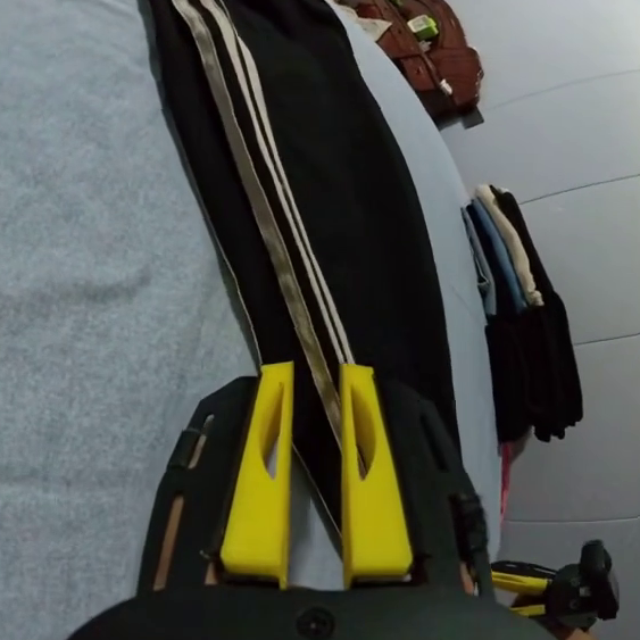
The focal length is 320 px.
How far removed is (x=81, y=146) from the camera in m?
0.118

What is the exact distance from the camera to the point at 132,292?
0.128m

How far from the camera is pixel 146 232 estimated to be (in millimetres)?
138

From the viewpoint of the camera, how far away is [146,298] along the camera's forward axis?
132 millimetres

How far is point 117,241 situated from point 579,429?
1204 mm

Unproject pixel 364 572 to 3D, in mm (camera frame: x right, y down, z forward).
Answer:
(10, 52, 53)

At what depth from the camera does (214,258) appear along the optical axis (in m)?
0.166

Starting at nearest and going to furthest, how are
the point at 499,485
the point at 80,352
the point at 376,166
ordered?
the point at 80,352, the point at 376,166, the point at 499,485

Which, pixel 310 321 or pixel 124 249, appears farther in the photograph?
pixel 310 321

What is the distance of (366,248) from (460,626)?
0.264m

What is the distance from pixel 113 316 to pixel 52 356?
3.0 centimetres

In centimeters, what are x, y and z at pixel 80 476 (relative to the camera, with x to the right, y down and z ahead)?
(-9.2, 5.5, 9.1)

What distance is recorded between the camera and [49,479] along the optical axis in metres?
0.081

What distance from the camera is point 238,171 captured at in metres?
0.171

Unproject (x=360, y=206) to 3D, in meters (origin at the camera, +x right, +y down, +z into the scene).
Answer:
(0.037, -0.103, 0.284)

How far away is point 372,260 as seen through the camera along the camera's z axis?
0.274 meters

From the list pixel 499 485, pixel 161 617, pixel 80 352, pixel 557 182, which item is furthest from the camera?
pixel 557 182

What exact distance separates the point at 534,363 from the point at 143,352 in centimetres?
74.3

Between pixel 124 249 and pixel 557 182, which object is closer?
pixel 124 249

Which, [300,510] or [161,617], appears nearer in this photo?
[161,617]

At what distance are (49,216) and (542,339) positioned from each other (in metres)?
0.789

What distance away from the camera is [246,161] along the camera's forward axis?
0.167 metres

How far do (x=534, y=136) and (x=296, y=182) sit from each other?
135.1cm
